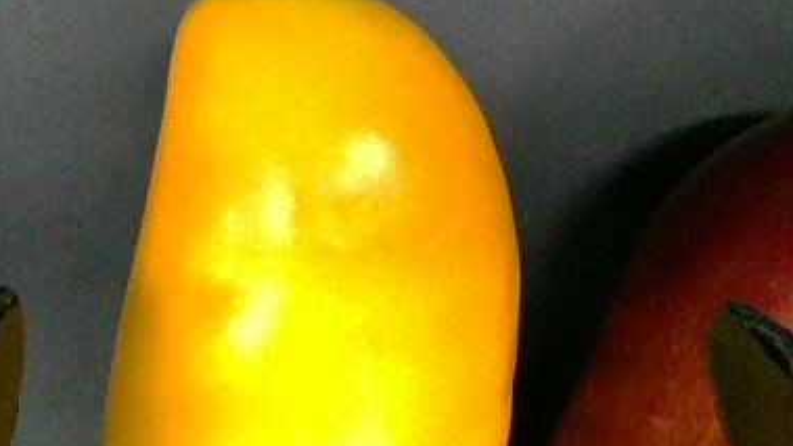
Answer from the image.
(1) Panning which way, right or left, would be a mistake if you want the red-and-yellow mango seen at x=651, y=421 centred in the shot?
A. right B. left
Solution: B
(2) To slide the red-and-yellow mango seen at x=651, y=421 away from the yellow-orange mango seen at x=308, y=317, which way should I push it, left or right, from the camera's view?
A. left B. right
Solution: B
